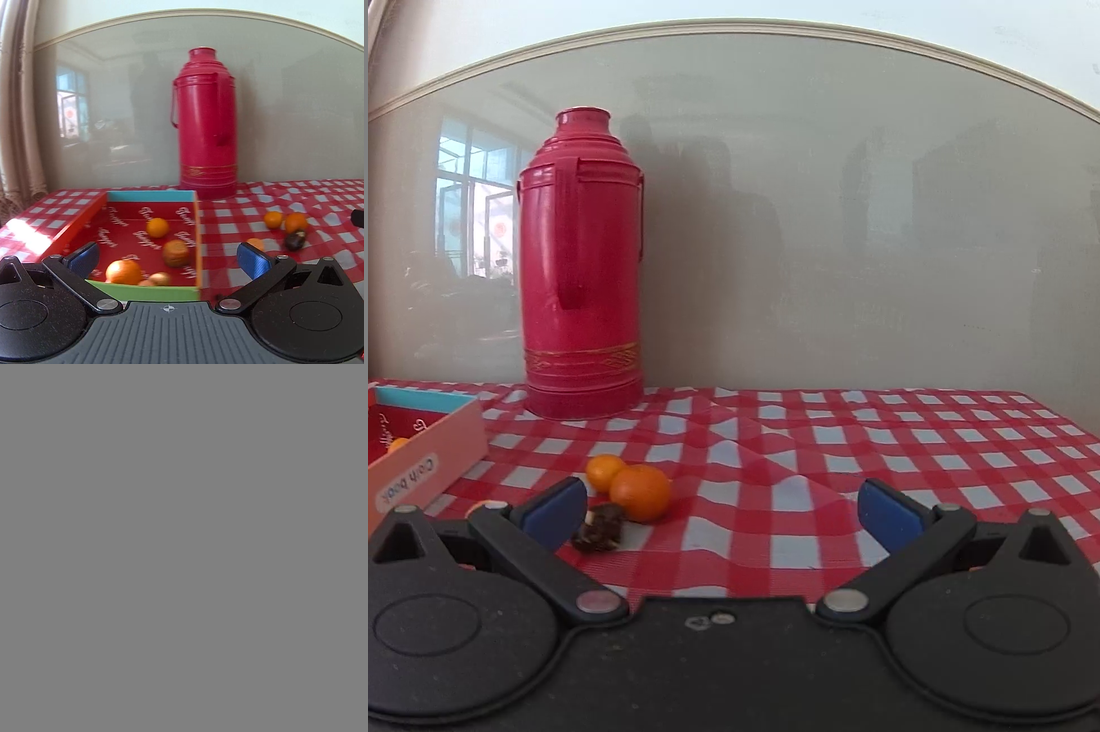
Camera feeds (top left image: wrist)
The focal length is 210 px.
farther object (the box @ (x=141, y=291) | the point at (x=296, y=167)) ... The point at (x=296, y=167).
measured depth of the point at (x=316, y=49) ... 50.0 cm.
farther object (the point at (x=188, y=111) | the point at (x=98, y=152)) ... The point at (x=98, y=152).
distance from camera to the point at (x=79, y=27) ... 50.3 cm.
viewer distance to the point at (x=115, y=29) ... 51.3 cm.
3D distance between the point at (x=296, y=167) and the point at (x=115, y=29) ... 73.0 cm.
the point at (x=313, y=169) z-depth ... 61.1 cm.
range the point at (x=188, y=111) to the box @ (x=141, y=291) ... 39.0 cm.
